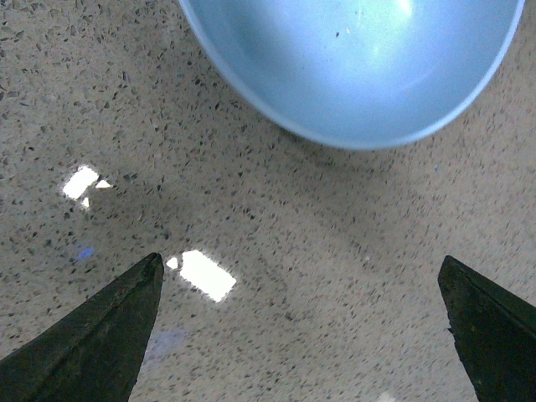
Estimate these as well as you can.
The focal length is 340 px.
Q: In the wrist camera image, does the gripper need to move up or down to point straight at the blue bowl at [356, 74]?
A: Up.
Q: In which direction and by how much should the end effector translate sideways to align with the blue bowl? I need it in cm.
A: Right 3.4 cm.
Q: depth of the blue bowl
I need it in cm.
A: 16.6 cm.
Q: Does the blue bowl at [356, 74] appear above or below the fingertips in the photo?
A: Above.
